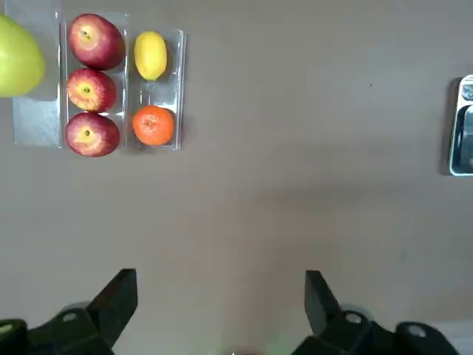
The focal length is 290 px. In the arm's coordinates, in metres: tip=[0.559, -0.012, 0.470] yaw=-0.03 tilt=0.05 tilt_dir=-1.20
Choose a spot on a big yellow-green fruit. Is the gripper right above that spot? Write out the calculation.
Big yellow-green fruit: at (22, 59)
Going straight down, the gripper lands at: (233, 168)
Gap right in the image ~ -0.285 m
Gap up in the image ~ 0.176 m
Image right, in the arm's axes = (cos(yaw), sin(yaw)) = (cos(-0.03), sin(-0.03)) = (1.000, -0.030)
Image up, in the arm's axes = (-sin(yaw), cos(yaw)) = (0.030, 1.000)
Move = gap right * image right + gap up * image up = -0.285 * (1.000, -0.030) + 0.176 * (0.030, 1.000) = (-0.280, 0.185) m
New position = tip + move = (0.559, -0.012) + (-0.280, 0.185) = (0.279, 0.173) m
Distance to move = sqrt((-0.280)**2 + 0.185**2) = 0.336 m
Lined up (within 0.02 m)? 0.336 >= 0.02, so no
